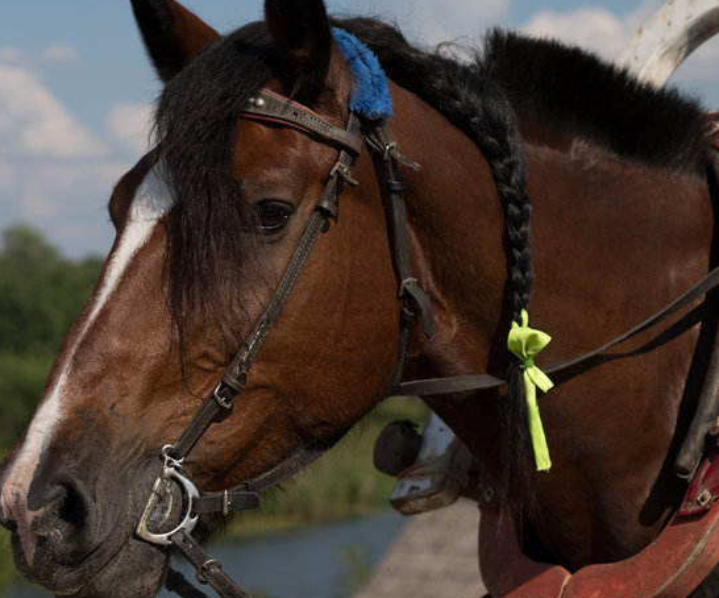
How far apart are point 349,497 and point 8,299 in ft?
111

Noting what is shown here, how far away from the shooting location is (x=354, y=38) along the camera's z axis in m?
2.19

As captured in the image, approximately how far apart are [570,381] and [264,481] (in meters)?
0.67

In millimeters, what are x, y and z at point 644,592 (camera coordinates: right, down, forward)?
(561, 576, 2187)

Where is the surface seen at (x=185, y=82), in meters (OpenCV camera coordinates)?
(-0.33, -0.41, 2.11)

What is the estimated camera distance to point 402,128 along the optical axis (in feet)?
7.14

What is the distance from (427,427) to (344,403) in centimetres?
99

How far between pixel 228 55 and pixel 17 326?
63079 mm

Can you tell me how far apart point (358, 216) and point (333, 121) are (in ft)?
0.61

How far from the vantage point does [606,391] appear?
7.64 ft

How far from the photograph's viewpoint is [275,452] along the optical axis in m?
2.11

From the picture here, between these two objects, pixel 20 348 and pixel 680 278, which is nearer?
pixel 680 278

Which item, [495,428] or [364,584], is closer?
[495,428]

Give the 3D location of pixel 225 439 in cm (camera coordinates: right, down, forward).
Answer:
(-24, 25, 204)

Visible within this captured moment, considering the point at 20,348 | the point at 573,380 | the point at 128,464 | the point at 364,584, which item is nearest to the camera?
the point at 128,464

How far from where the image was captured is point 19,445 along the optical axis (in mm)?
1936

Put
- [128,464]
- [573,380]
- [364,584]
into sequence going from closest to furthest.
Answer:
[128,464]
[573,380]
[364,584]

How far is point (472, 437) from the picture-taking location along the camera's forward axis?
2472mm

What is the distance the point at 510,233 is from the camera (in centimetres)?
223

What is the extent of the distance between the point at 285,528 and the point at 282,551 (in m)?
3.67

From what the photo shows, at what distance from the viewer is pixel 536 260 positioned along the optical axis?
7.52ft

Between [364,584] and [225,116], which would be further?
[364,584]

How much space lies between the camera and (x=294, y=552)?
97.9ft
